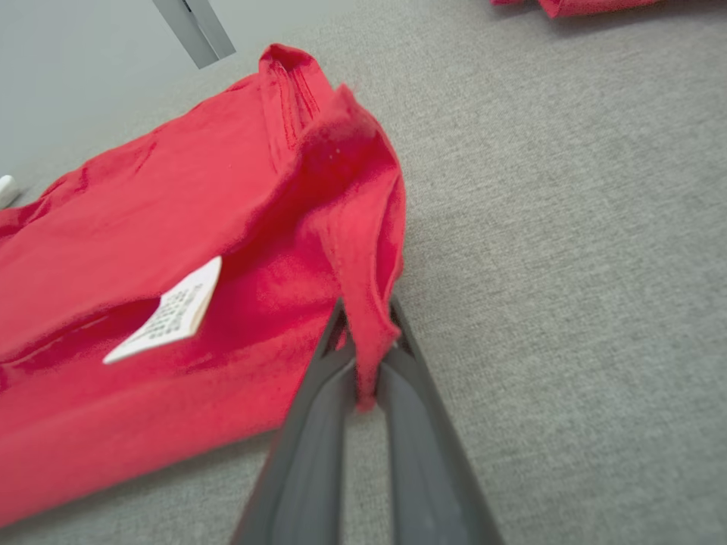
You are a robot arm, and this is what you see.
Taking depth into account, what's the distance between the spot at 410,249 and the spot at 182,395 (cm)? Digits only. 9.8
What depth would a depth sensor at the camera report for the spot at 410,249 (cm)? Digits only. 14.2
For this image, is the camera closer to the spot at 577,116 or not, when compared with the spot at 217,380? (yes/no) no
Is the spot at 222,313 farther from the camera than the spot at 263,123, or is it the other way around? spot at 263,123
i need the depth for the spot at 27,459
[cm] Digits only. 13.1
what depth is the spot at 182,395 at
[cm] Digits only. 13.0
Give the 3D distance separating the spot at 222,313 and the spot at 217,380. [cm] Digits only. 2.4
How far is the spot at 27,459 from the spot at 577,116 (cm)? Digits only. 25.3
